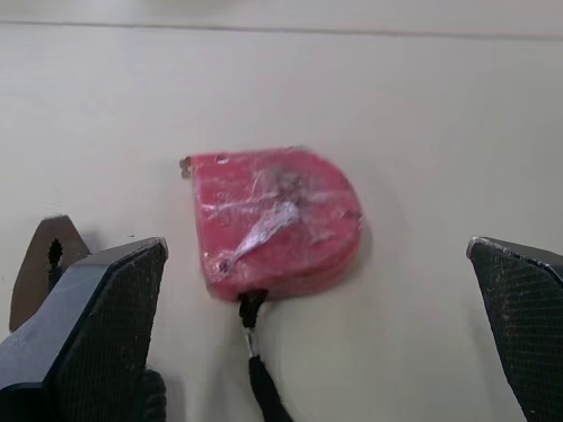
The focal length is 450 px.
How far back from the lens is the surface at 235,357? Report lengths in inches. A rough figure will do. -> 5 inches
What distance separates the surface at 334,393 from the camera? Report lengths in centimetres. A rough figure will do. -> 13 centimetres
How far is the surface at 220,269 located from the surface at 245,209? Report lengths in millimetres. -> 22 millimetres
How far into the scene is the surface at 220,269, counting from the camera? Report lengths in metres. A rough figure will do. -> 0.14 metres
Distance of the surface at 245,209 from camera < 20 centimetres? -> yes
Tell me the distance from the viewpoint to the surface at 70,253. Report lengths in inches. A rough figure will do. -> 5 inches
